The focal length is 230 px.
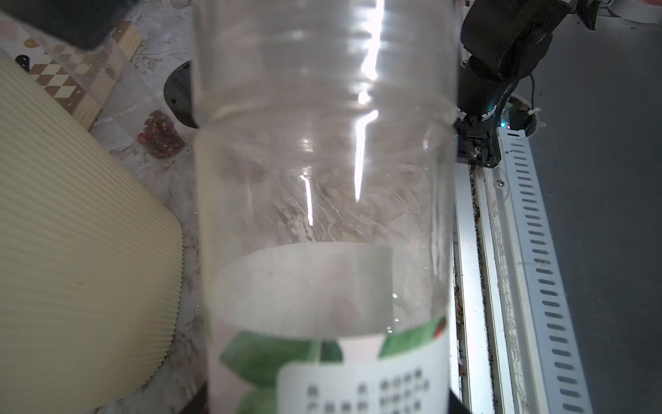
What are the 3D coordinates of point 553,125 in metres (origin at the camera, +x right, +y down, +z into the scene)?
(0.354, -0.131, 0.362)

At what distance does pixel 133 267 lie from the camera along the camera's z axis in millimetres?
180

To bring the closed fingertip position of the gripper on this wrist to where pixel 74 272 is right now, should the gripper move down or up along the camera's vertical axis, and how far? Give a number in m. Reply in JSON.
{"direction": "up", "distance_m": 0.020}

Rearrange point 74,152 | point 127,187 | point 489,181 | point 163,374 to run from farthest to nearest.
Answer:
point 489,181, point 163,374, point 127,187, point 74,152

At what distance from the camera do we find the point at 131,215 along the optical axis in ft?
0.637

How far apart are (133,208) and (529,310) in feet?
1.322

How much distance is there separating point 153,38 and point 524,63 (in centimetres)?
63.9

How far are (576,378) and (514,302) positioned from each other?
0.248 ft

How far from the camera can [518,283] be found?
0.264 metres

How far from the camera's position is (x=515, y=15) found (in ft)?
0.785

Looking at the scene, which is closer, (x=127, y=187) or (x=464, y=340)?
(x=127, y=187)

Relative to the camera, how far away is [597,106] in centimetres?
37.9

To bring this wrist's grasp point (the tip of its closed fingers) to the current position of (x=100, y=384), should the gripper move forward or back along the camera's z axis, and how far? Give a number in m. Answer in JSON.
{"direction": "forward", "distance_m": 0.046}

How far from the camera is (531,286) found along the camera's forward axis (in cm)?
26.2

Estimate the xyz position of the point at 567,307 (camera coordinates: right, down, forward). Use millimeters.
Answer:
(262, 94, 252)

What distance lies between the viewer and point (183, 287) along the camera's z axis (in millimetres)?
259

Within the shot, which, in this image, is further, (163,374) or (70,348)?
(163,374)

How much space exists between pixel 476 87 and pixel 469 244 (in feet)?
0.663

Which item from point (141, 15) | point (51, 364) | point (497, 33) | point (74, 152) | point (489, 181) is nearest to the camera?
point (51, 364)

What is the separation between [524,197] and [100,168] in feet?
1.492

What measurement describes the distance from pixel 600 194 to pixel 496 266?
18.9cm

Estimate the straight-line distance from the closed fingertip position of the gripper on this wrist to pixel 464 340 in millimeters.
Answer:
218

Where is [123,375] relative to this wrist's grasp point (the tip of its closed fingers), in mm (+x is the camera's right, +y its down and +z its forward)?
(-140, 52, 63)

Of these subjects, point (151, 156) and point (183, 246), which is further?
point (151, 156)

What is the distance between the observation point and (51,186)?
0.130 m

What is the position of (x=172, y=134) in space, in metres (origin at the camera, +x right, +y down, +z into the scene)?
(-0.220, -0.108, 0.330)

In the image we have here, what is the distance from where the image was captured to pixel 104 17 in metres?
0.051
